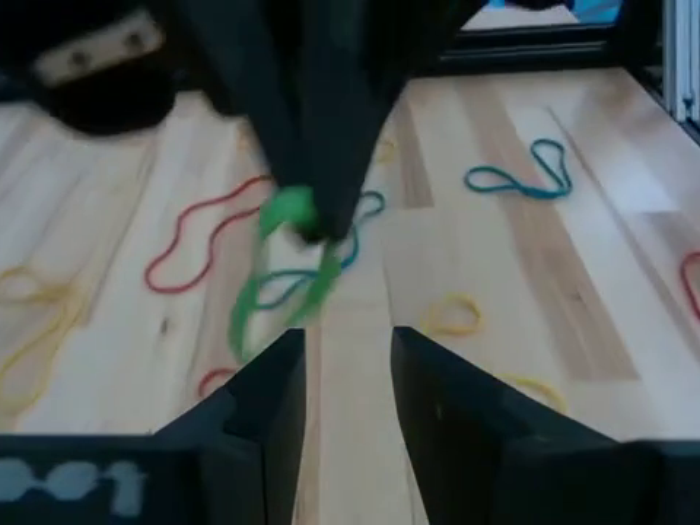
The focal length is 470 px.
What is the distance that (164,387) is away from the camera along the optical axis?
10.52 inches

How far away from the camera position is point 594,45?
1.708 ft

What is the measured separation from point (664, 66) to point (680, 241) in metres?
0.222

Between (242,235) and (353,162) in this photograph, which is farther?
(242,235)

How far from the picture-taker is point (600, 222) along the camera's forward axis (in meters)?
0.359

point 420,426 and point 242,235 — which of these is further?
point 242,235

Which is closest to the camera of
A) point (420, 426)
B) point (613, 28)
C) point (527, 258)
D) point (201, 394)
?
point (420, 426)

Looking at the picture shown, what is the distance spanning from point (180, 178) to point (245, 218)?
0.088 metres

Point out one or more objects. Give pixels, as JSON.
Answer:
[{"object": "green rubber band", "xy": [282, 263]}]

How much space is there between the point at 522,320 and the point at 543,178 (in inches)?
5.90

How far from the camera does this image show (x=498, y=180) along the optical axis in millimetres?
396

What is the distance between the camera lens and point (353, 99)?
0.328 feet

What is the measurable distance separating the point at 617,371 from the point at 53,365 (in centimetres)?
33.3

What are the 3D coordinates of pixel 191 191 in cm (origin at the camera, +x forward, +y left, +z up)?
(39.5, 13.6, 6.1)

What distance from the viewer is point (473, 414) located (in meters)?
0.068

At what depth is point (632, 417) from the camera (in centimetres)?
25.5

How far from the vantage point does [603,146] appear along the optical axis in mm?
425

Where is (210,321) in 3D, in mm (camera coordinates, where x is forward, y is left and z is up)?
(300, 91, -38)
